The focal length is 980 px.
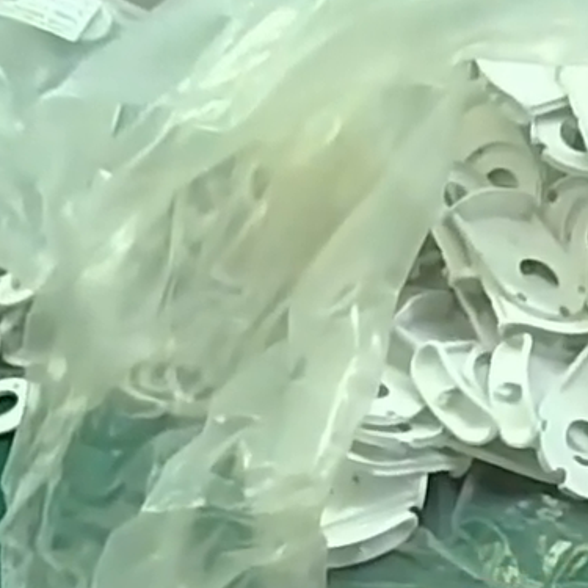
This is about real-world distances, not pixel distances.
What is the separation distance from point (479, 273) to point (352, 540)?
5.87 inches

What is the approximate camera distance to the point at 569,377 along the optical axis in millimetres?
462

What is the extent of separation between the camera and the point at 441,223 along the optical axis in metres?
0.51

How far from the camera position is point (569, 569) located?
42.4cm

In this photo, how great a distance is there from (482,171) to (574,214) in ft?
0.21

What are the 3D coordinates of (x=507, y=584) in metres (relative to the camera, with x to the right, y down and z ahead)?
(0.097, 0.132, 0.428)

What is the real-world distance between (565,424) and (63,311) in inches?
9.62

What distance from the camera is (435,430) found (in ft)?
1.50

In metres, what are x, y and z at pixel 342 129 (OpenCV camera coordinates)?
(0.026, -0.082, 0.503)

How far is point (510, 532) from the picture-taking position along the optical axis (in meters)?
0.45

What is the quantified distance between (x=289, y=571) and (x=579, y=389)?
0.17 m

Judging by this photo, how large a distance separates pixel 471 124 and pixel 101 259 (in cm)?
22.4

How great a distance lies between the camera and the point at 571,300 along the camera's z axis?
0.49 meters

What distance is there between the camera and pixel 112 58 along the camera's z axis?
24.24 inches

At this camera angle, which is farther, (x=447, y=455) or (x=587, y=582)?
(x=447, y=455)

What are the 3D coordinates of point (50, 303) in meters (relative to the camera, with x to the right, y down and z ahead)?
(-0.114, 0.006, 0.485)

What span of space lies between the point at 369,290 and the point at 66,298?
146 millimetres

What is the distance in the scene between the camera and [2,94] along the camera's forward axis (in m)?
0.64

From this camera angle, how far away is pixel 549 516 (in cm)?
44.6
